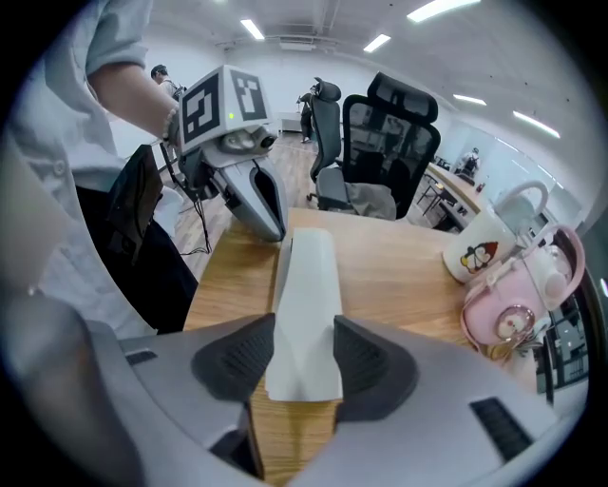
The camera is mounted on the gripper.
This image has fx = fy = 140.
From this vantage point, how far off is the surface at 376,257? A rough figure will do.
8 inches
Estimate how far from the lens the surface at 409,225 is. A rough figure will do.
10 inches
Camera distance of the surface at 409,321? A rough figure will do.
6 inches
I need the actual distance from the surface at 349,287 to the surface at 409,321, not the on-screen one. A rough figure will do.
4 inches
